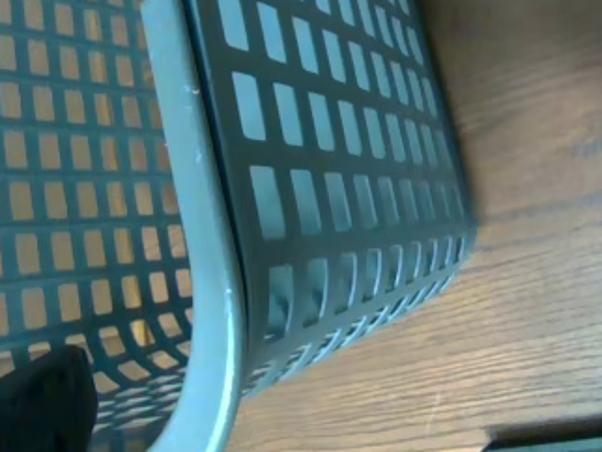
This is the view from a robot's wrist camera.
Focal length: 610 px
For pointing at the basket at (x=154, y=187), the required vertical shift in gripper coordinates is down.
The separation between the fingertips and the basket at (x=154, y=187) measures 42.3 cm.
